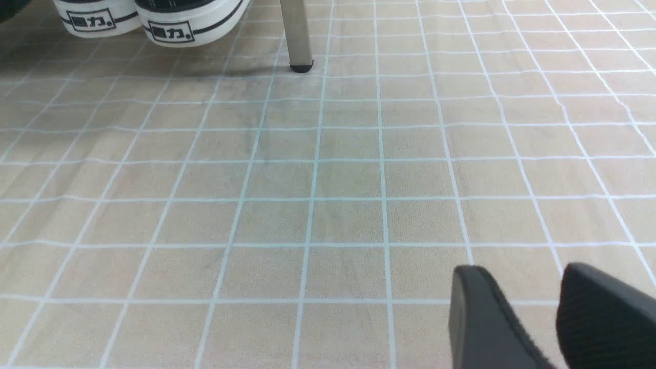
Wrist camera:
Point to a chrome leg.

(298, 35)

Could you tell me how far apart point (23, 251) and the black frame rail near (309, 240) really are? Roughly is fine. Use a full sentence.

I can't tell, because I don't see any black frame rail.

